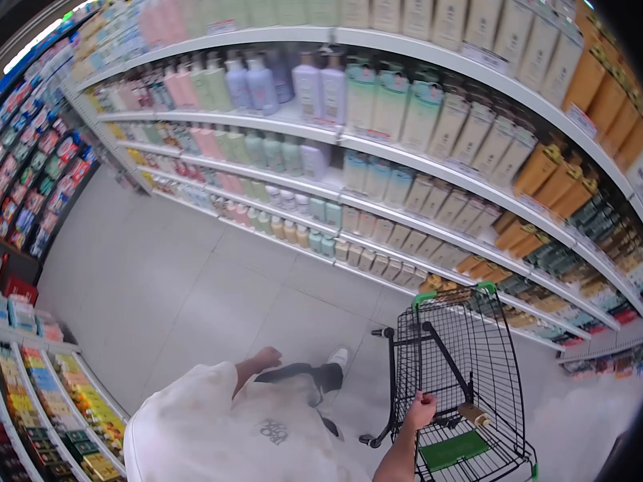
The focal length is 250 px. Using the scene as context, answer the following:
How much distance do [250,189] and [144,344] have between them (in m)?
1.499

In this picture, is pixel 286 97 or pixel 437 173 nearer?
pixel 437 173

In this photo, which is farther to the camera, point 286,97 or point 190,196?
point 190,196

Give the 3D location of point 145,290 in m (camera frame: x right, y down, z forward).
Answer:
(-1.390, 0.395, 1.570)

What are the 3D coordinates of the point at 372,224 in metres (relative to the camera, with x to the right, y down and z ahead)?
(0.234, -0.073, 1.113)

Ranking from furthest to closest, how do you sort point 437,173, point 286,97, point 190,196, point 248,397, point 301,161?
point 190,196, point 301,161, point 286,97, point 437,173, point 248,397

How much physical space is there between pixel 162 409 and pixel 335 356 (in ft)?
4.202

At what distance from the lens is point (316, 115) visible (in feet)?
2.189

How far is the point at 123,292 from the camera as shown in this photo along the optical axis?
5.084 ft

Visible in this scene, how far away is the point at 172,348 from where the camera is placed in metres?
1.460

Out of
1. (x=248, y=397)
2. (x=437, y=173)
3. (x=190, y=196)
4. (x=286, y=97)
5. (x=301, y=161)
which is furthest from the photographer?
(x=190, y=196)

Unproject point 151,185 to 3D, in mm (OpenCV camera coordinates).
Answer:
(-1595, -544, 1887)

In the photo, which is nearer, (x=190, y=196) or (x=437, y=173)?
(x=437, y=173)

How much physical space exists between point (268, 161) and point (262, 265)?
884 millimetres

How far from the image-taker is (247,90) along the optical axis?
0.652 metres

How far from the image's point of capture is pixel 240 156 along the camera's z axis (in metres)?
1.003

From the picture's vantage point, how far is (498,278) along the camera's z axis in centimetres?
98.2

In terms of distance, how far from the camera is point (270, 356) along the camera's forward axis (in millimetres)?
649

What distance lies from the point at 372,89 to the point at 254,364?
0.785 metres

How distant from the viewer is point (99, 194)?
1890mm

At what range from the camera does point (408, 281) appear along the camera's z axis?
1.309 metres

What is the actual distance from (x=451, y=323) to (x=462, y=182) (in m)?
0.667

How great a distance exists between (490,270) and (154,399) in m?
1.242
